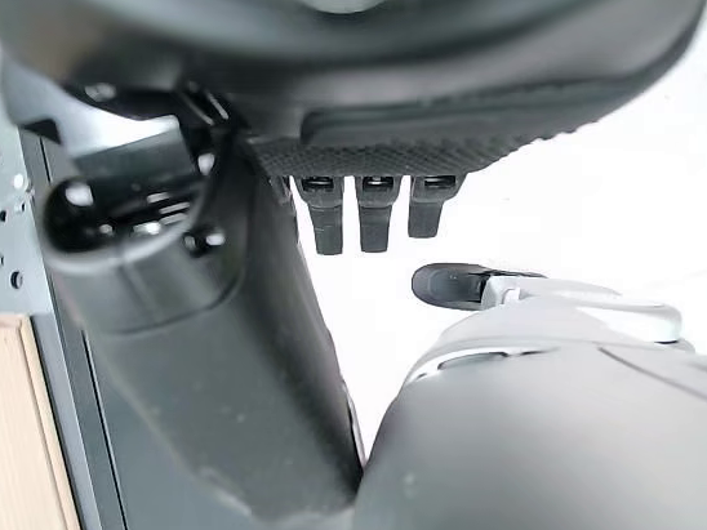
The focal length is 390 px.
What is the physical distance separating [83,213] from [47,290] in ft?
0.86

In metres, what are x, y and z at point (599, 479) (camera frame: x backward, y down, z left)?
(-0.070, 0.039, -0.044)

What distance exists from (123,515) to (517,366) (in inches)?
11.54

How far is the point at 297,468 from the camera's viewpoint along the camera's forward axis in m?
0.08

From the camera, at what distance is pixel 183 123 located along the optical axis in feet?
0.18

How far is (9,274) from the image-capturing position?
0.24 metres

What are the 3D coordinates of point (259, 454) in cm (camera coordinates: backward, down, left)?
(-7.3, 3.7, 1.9)

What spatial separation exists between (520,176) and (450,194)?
53.5 centimetres

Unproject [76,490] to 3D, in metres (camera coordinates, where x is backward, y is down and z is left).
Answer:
(-0.232, 0.147, 0.180)

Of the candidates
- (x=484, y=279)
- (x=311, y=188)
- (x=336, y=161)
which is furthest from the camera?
(x=484, y=279)

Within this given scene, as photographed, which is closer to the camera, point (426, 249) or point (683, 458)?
point (683, 458)

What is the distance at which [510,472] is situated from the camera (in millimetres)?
78

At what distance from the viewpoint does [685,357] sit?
0.324 feet

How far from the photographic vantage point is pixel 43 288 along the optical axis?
9.85 inches

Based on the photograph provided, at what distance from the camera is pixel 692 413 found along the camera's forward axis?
0.08 m

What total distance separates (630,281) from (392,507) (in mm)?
615

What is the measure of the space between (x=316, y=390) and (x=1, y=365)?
0.854ft

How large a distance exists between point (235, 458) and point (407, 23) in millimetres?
76

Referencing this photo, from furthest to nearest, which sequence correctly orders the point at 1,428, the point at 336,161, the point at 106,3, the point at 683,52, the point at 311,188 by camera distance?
the point at 1,428, the point at 311,188, the point at 336,161, the point at 683,52, the point at 106,3

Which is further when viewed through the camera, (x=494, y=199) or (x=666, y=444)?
(x=494, y=199)

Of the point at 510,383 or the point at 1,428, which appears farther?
the point at 1,428

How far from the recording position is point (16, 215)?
251 millimetres

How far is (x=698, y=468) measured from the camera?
6.6cm
